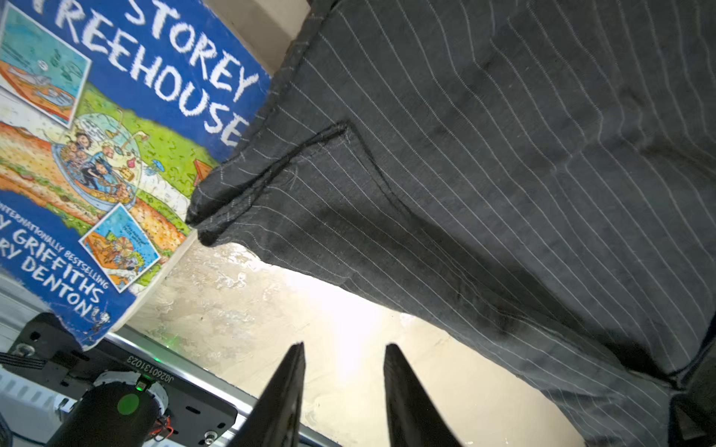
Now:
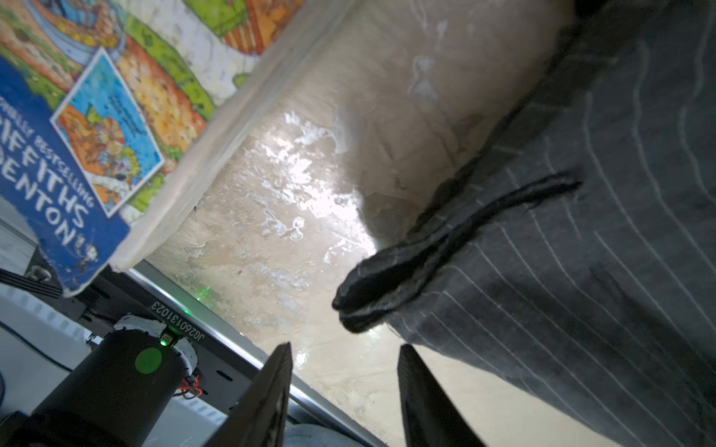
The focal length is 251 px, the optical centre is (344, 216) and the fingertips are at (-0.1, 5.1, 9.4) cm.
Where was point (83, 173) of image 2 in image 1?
[101, 269]
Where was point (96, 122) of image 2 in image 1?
[113, 239]
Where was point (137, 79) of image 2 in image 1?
[142, 217]
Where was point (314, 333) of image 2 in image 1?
[264, 356]
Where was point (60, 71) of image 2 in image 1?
[90, 215]
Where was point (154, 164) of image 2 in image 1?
[154, 259]
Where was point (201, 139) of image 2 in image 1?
[181, 245]
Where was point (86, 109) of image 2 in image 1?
[106, 233]
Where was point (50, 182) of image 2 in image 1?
[73, 277]
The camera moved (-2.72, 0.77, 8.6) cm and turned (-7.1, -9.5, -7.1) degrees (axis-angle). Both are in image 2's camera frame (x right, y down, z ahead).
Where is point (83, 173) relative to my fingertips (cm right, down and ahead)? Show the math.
In image 1: (101, 269)
Lens distortion: small
Corrected for the turn = (101, 269) rotated by (7.1, 9.5, 7.1) degrees = (171, 209)
Parallax in x = 171 - 83 = 88 px
Pixels from centre = 171 - 344 = -173 px
Depth = (focal length * move right - pixels from centre * move ahead) / parallax = (251 * (-2.72) - (-173) * 8.6) / 88 = (-682.72 - (-1487.8)) / 88 = 805.08 / 88 = 9.1 cm
Right of the camera = (x - centre x) * depth / focal length = (83 - 344) * 9.1 / 251 = -9.5 cm
Down from the camera = (y - centre y) * depth / focal length = (173 - 216) * 9.1 / 251 = -1.6 cm
Offset = (right, down, depth) - fingertips = (-9.5, -1.6, 9.1) - (-0.1, 5.1, 9.4) = (-9.4, -6.7, -0.3) cm
Between the fingers? no
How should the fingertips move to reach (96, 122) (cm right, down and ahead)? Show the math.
In image 1: (113, 239)
Lens distortion: small
Corrected for the turn = (113, 239) rotated by (7.1, 9.5, 7.1) degrees = (181, 184)
Parallax in x = 181 - 96 = 85 px
Pixels from centre = 181 - 344 = -163 px
Depth = (focal length * move right - pixels from centre * move ahead) / parallax = (251 * (-2.72) - (-163) * 8.6) / 85 = (-682.72 - (-1401.8)) / 85 = 719.08 / 85 = 8.5 cm
Right of the camera ~ -8.5 cm
Down from the camera ~ -3.0 cm
Offset = (right, down, depth) - fingertips = (-8.5, -3.0, 8.5) - (-0.1, 5.1, 9.4) = (-8.4, -8.1, -0.9) cm
Between the fingers? no
